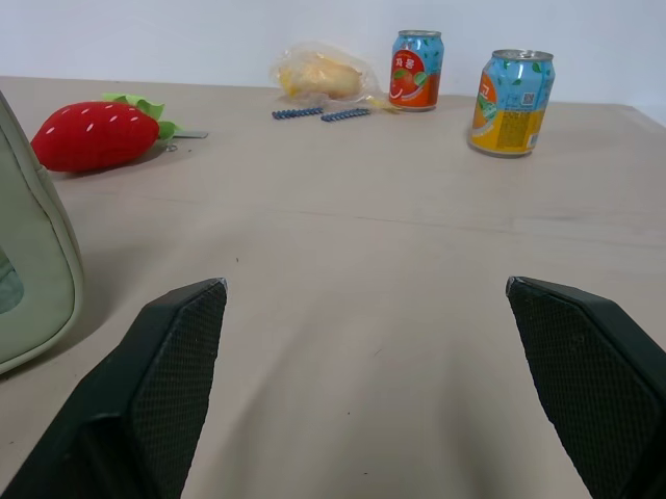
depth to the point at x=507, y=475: 13.6 centimeters.
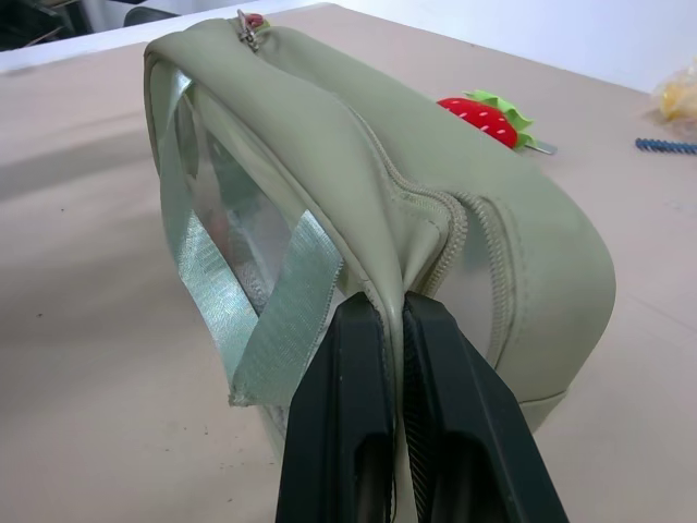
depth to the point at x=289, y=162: 11.5 centimeters.
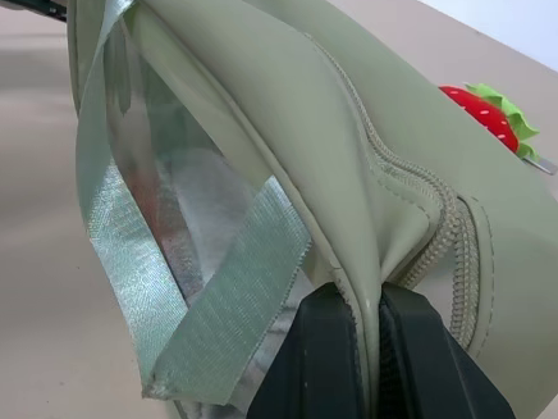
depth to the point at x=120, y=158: 20.1 centimeters.
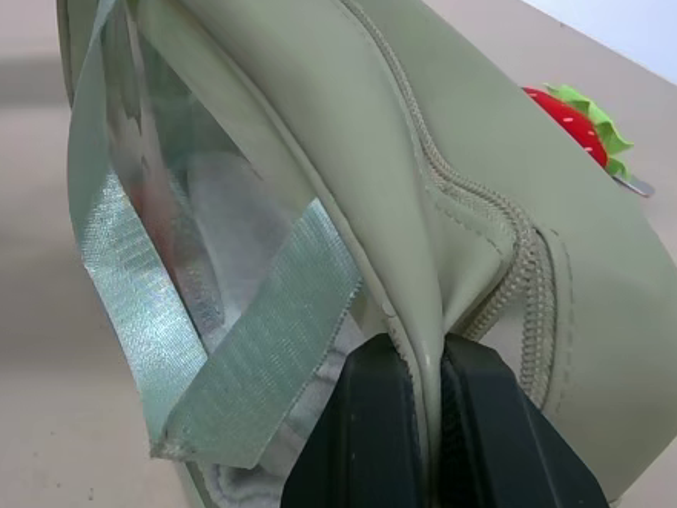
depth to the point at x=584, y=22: 67.2 centimeters.
